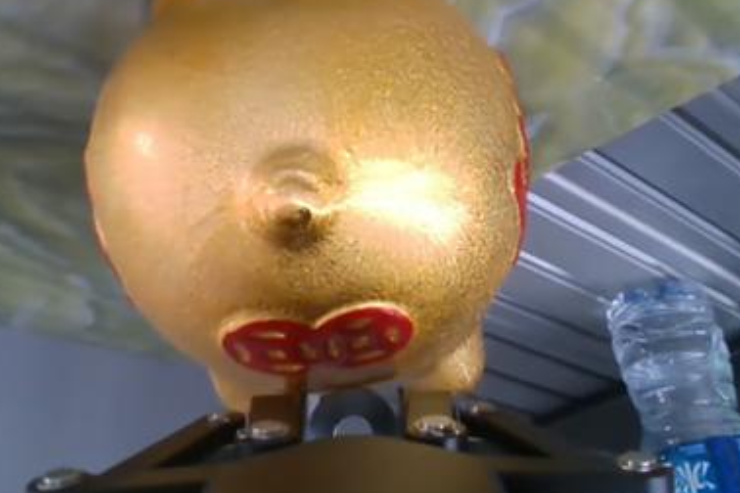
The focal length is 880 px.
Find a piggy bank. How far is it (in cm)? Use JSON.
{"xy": [308, 159], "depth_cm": 20.8}
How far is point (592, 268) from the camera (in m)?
0.488
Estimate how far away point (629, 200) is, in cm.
43.1
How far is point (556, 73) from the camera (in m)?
0.339
